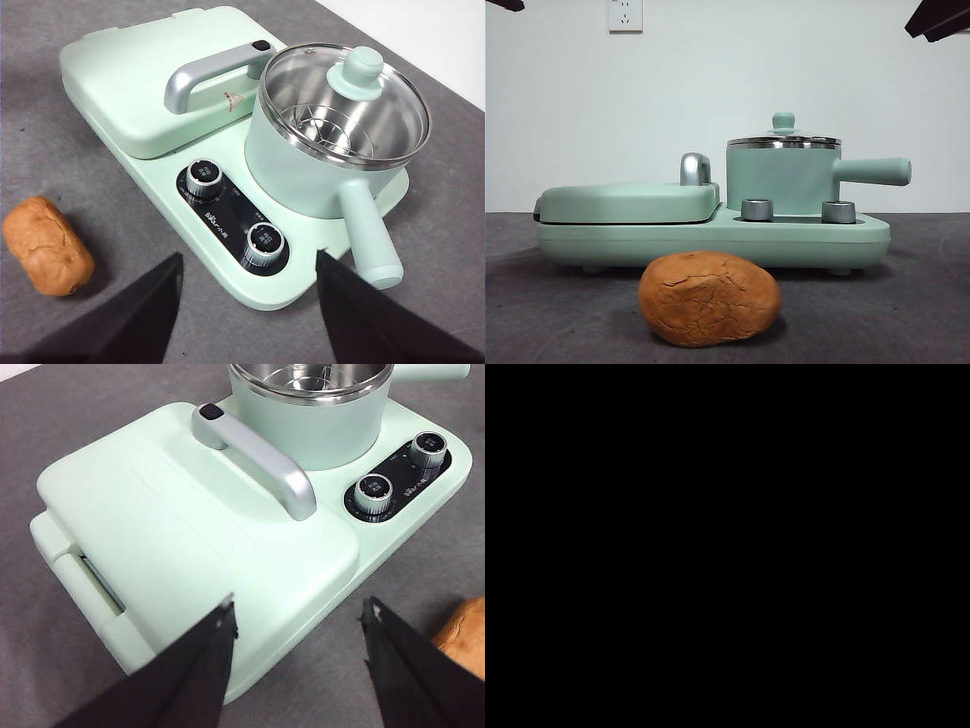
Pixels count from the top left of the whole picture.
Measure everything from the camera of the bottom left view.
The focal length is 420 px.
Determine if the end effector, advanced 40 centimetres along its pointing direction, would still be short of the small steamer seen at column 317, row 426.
no

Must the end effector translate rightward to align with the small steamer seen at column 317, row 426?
yes

